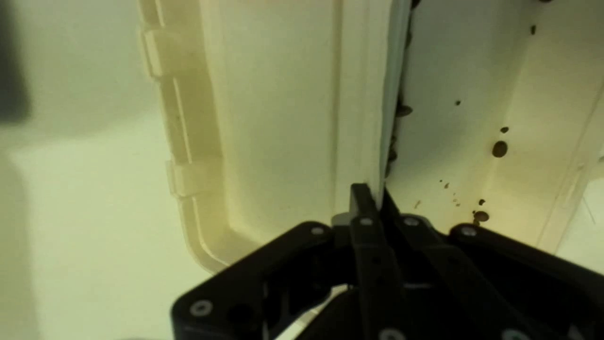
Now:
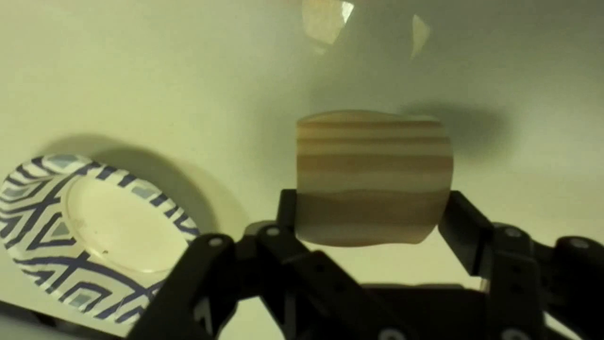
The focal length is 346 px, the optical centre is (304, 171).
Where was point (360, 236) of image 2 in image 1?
out of view
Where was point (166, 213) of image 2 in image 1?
out of view
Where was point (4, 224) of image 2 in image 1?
out of view
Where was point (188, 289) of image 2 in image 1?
on the gripper
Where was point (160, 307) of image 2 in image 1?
on the gripper
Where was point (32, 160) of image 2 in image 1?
out of view
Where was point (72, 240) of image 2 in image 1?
out of view
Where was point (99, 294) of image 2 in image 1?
out of view
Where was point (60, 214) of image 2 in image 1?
out of view
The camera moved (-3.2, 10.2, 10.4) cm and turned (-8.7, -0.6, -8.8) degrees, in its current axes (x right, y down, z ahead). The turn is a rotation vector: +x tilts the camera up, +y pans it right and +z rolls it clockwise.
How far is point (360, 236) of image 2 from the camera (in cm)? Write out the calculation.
Match in image 1: out of view, so can't triangulate
Depth by eye: about 16.1 cm
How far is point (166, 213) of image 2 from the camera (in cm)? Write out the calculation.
Match in image 1: out of view, so can't triangulate
Depth by eye: about 21.3 cm
